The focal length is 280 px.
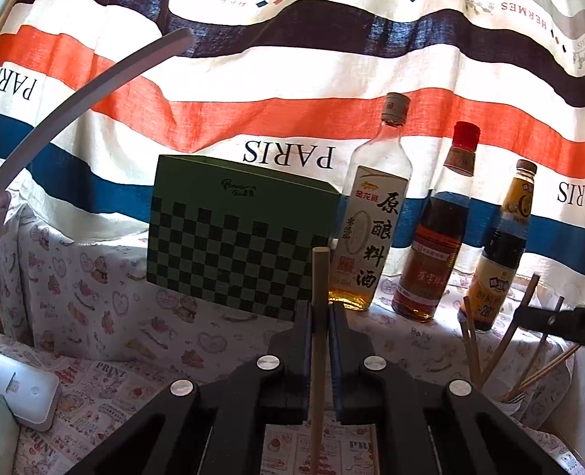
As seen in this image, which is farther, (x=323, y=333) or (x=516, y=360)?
(x=516, y=360)

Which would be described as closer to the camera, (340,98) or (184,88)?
(184,88)

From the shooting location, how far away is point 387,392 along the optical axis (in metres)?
0.06

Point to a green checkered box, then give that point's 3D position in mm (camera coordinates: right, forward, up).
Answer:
(235, 251), at (-51, 248, -13)

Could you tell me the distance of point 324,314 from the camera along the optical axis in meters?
0.12

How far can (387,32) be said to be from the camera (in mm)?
292

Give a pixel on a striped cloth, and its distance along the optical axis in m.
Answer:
(317, 70), 0.280 m

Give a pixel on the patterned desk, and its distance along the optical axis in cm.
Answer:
(104, 392), 24.8 cm

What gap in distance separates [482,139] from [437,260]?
0.18 metres

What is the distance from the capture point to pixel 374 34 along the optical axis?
28.4 cm

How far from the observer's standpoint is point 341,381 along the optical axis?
0.07 meters

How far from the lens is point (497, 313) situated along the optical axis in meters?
0.30

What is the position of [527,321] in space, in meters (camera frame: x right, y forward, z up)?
(0.175, 0.148, -0.065)

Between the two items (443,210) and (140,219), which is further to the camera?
(140,219)

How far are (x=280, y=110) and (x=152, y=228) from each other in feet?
0.65

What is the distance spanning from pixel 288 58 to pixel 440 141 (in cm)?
20.1

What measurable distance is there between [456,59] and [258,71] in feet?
0.83

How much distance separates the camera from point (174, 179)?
9.21 inches

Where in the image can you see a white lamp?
[18, 392]

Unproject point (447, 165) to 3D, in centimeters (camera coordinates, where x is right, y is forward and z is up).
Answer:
(18.3, 28.7, 8.7)

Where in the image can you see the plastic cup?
(505,401)

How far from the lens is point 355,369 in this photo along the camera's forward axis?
76 mm
